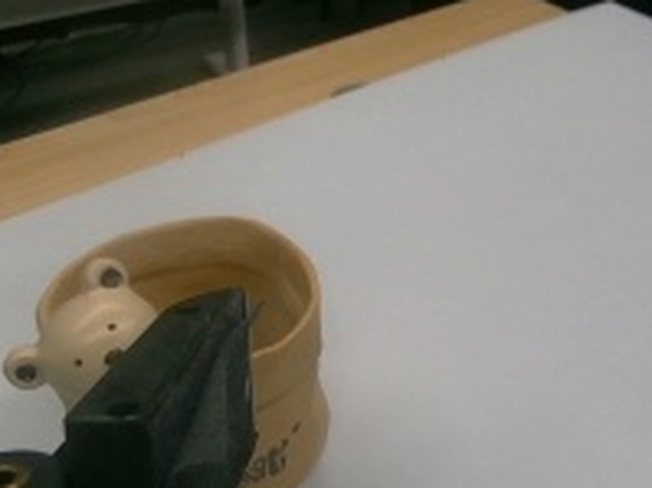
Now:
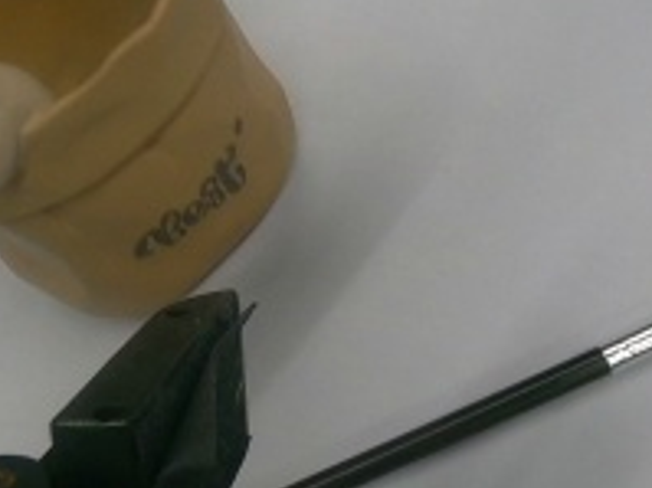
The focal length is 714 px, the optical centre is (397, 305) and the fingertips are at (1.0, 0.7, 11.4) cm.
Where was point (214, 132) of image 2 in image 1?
[280, 427]
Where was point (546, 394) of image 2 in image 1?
out of view
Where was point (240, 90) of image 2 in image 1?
[307, 404]
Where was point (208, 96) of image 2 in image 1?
[288, 401]
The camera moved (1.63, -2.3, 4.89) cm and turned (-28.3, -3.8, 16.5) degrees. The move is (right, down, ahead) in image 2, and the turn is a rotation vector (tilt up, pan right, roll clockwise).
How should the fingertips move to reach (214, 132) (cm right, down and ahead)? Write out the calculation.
In image 1: (280, 427)
Lens distortion: small
With the camera's turn undone = (280, 427) rotated by (28.3, 3.8, -16.5) degrees = (314, 93)
Disparity in x = 314 - 214 = 100 px
Pixels from centre = 314 - 397 = -83 px
Depth = (focal length × move right - pixels from centre × move ahead) / disparity = (714 × 1.63 - (-83) × 4.89) / 100 = (1163.82 - (-405.87)) / 100 = 1569.69 / 100 = 15.7 cm
Right of the camera = (x - centre x) × depth / focal length = (214 - 397) × 15.7 / 714 = -4.0 cm
Down from the camera = (y - centre y) × depth / focal length = (132 - 305) × 15.7 / 714 = -3.8 cm
Offset = (right, down, depth) - fingertips = (-4.0, -3.8, 15.7) - (1.0, 0.7, 11.4) = (-5.0, -4.5, 4.3) cm
Would the fingertips close on that exact spot? no
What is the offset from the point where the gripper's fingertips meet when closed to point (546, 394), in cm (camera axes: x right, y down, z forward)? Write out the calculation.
In image 1: out of view, so can't triangulate
Estimated depth ≈ 17.2 cm
Right of the camera = (x - centre x) × depth / focal length = (546 - 397) × 17.2 / 714 = 3.6 cm
Down from the camera = (y - centre y) × depth / focal length = (394 - 305) × 17.2 / 714 = 2.1 cm
Offset = (right, down, depth) - fingertips = (3.6, 2.1, 17.2) - (1.0, 0.7, 11.4) = (2.6, 1.4, 5.8) cm
Would the fingertips close on that exact spot? no
